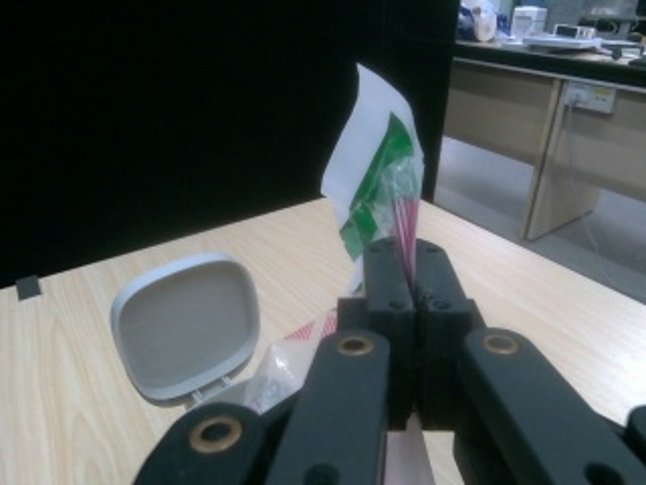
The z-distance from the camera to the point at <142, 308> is 8.6 inches.
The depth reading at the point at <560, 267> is 21.2 inches.
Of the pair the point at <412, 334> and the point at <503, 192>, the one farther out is the point at <503, 192>.
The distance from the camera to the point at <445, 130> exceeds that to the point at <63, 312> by 60.1 inches.
